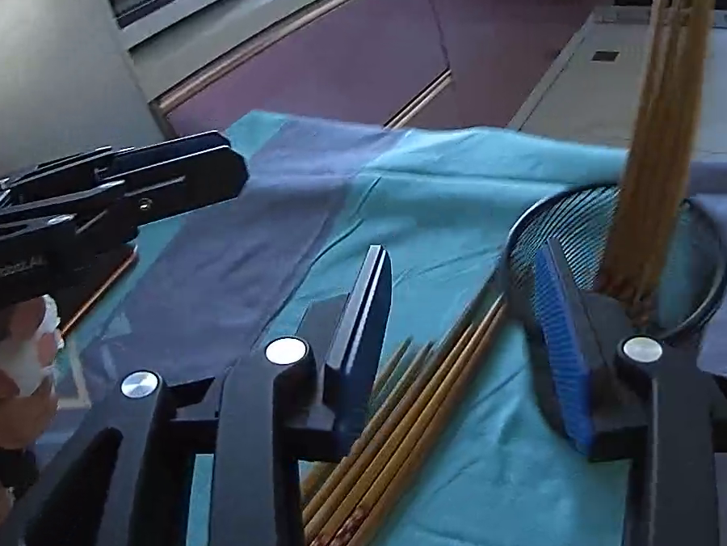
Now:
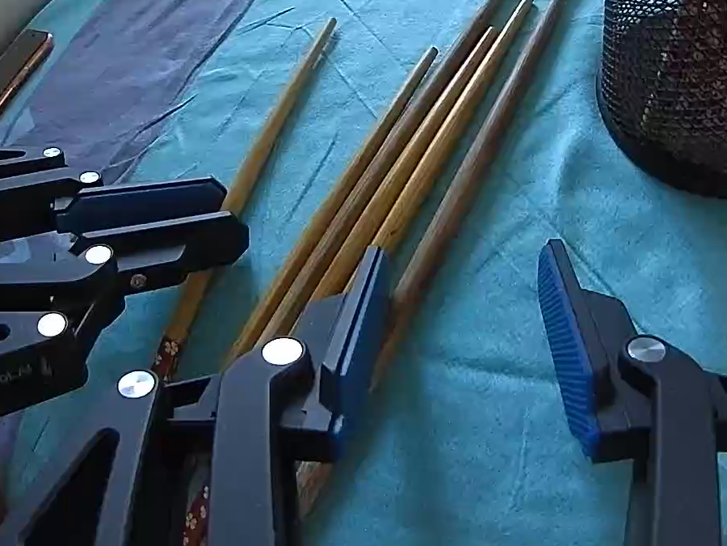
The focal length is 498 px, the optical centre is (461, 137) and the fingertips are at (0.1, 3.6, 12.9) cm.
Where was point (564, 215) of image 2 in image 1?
[499, 455]
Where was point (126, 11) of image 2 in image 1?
[204, 249]
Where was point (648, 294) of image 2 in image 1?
[543, 503]
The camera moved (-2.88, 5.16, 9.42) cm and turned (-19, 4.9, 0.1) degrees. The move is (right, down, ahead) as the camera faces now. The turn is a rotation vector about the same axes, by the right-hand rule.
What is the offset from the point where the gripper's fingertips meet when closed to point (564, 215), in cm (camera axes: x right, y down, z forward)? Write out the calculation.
Same point in image 1: (499, 455)
Lens distortion: noticeable, but triangulation still works here
Without the rotation = (499, 455) rotated by (19, -4.9, -0.1) degrees = (454, 257)
Shift in x = 454 - 564 = -110 px
Pixels from centre = 454 - 461 = -7 px
Depth = (focal length · move right - pixels from centre · move ahead) / shift = (498 · (-2.88) - (-7) · 9.42) / (-110) = (-1434.24 - (-65.94)) / (-110) = -1368.3 / (-110) = 12.4 cm
Right of the camera = (x - centre x) · depth / focal length = (564 - 461) · 12.4 / 498 = 2.6 cm
Down from the camera = (y - centre y) · depth / focal length = (215 - 137) · 12.4 / 498 = 1.9 cm
From the fingertips = (right, down, depth) - fingertips = (2.6, 1.9, 12.4) - (0.1, 3.6, 12.9) = (2.5, -1.7, -0.5) cm
Would the fingertips close on that exact spot? maybe
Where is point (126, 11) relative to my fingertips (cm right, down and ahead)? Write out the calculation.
Same point in image 1: (204, 249)
Lens distortion: too large to triangulate
Depth ≈ 24.7 cm
Right of the camera ≈ -20.5 cm
Down from the camera ≈ -7.7 cm
From the fingertips = (right, down, depth) - fingertips = (-20.5, -7.7, 24.7) - (0.1, 3.6, 12.9) = (-20.6, -11.3, 11.8) cm
Would the fingertips close on that exact spot? no
